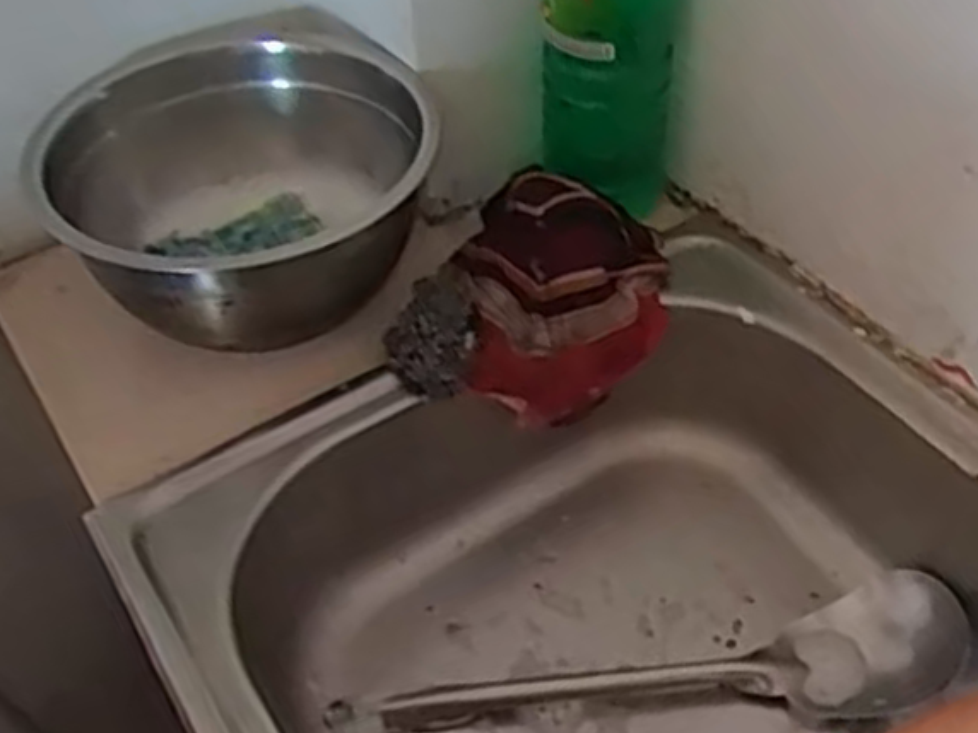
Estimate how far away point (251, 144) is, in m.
0.630
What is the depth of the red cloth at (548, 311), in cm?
68.9
